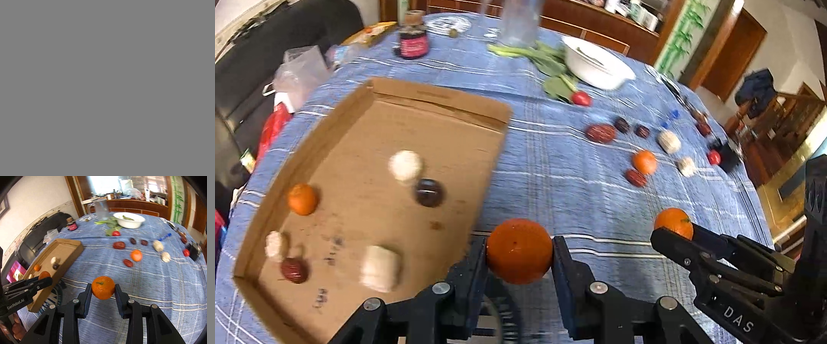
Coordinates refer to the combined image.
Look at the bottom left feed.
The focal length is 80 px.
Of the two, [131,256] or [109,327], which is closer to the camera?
[109,327]

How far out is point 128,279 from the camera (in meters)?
0.189

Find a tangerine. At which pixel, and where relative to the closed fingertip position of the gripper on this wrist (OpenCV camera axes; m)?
(135, 255), offset (0.091, -0.063, 0.074)

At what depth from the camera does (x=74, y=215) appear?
1.355 metres

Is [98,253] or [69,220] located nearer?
[98,253]

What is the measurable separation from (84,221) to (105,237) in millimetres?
333

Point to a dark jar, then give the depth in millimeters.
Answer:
[72, 225], 428 millimeters

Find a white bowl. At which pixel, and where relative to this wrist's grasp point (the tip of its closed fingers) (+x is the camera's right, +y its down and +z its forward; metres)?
(129, 220), offset (0.111, -0.220, 0.148)

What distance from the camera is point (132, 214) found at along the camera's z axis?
34.4 cm

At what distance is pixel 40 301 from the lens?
16.6 centimetres

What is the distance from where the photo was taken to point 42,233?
859 mm

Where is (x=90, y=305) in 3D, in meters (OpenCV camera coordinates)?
(-0.028, 0.093, 0.165)

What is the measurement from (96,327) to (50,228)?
4.351 ft

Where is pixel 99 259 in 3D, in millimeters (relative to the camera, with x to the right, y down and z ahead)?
(-10, -18, 246)

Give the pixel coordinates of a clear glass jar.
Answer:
[101,210]

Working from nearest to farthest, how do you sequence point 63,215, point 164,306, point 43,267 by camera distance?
point 164,306, point 43,267, point 63,215

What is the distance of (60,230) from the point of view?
1.054 m

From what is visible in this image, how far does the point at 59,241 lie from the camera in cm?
35.2

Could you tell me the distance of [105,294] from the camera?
0.099 meters

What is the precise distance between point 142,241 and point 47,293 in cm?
35.9

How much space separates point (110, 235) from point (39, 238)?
1123 millimetres
